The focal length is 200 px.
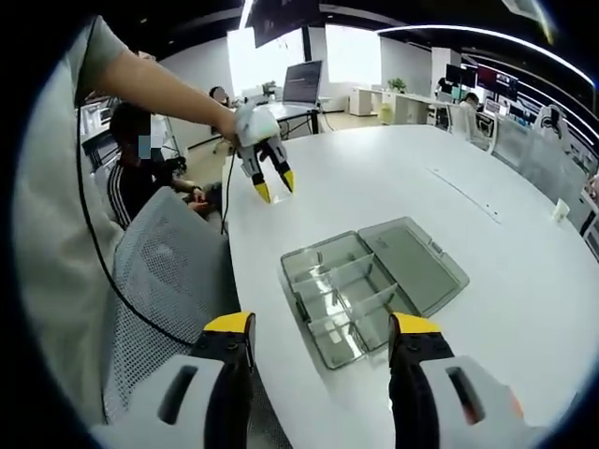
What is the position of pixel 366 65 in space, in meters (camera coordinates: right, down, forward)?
(1.192, -3.711, 3.250)

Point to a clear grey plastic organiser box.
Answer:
(348,295)

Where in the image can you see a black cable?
[94,234]

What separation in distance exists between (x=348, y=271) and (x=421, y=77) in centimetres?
589.6

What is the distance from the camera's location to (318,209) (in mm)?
406

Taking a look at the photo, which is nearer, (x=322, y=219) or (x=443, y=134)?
(x=322, y=219)

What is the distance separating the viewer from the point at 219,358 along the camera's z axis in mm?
61

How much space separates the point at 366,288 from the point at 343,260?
2.39 inches

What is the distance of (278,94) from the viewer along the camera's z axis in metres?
2.29

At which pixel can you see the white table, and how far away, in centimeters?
(393, 178), 48.1 centimeters

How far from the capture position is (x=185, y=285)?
0.747 ft

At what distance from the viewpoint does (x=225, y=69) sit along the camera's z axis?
2566 mm

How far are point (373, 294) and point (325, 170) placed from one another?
1.229ft

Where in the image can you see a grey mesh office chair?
[164,281]

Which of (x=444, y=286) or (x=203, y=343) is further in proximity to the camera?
(x=444, y=286)

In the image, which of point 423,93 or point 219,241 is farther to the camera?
point 423,93

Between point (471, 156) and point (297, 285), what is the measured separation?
89.6cm

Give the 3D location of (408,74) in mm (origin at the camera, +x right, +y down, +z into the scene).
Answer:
(2389, -3885, 3441)

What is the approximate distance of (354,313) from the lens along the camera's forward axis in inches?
8.52

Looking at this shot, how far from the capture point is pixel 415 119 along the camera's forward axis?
124.53 inches

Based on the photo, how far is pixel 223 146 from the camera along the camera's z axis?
3375mm
